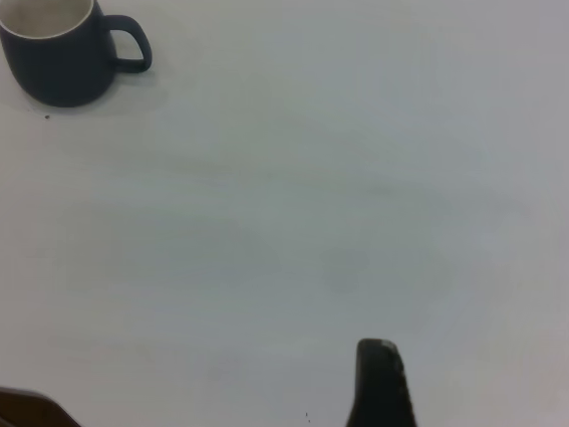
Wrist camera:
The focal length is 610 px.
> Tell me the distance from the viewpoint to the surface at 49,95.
about 556 millimetres
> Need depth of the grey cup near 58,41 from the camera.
about 499 millimetres
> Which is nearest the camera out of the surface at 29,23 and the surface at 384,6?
the surface at 29,23
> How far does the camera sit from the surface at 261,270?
about 505 millimetres
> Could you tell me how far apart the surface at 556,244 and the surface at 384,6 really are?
about 303 millimetres
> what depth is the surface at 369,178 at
about 551 millimetres
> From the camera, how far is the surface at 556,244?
about 526 millimetres
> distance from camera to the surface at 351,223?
about 529 millimetres
